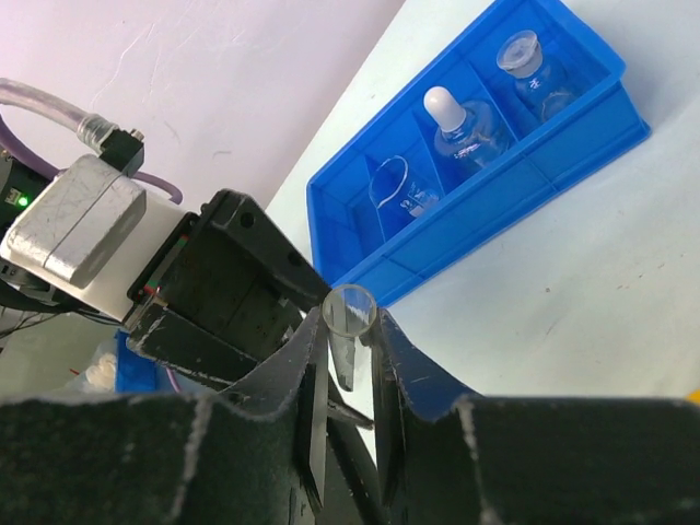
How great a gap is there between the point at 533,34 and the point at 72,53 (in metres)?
0.667

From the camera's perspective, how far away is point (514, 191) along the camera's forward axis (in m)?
0.390

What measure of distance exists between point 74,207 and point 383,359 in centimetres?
12.9

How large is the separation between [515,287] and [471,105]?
0.191 meters

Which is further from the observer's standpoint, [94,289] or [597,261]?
[597,261]

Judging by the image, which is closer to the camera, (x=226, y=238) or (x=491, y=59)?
(x=226, y=238)

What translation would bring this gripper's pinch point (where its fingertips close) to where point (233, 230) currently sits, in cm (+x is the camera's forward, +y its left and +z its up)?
(5.1, 5.6, 3.3)

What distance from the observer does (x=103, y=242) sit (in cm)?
15.8

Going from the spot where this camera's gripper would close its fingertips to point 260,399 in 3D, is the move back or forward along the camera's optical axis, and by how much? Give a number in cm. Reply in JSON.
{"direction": "back", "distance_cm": 7.8}

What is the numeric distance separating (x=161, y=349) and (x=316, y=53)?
0.739m

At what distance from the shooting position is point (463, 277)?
45.1cm

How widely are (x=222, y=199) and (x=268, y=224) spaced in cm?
2.5

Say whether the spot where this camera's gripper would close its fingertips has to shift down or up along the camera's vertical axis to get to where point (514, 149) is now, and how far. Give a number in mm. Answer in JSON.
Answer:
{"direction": "up", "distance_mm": 112}

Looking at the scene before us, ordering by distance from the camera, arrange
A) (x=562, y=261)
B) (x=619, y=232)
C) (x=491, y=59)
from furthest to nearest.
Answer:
(x=491, y=59) > (x=562, y=261) > (x=619, y=232)

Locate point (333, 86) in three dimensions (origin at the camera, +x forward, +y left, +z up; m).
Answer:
(0.823, 0.042, 0.344)

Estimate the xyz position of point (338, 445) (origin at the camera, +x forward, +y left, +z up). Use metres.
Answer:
(0.494, 0.019, -0.209)

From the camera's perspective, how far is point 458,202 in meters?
0.392

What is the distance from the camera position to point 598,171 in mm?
383

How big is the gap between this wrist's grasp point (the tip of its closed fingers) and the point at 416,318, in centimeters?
33.9

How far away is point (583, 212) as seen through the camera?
38.0 cm

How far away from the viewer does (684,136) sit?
340mm

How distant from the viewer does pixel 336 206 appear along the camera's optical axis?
0.599m

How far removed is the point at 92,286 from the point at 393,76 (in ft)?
2.107

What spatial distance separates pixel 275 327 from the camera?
0.209 meters

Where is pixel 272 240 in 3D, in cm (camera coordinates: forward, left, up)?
(21.6, 4.1, 1.3)

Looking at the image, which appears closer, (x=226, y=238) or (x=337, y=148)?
(x=226, y=238)

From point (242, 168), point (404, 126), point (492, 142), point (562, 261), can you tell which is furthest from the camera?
point (242, 168)
